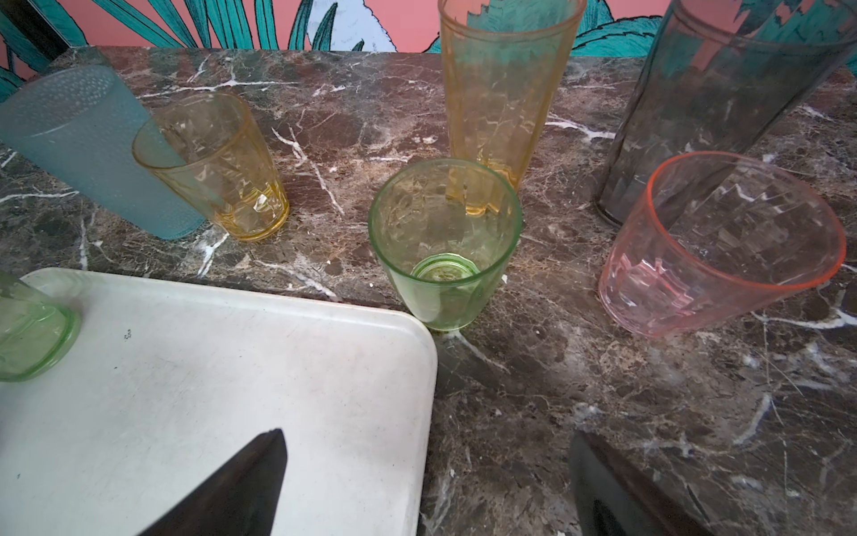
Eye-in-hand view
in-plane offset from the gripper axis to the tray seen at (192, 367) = Left: 173 mm; down: 71 mm
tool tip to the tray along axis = 114 mm
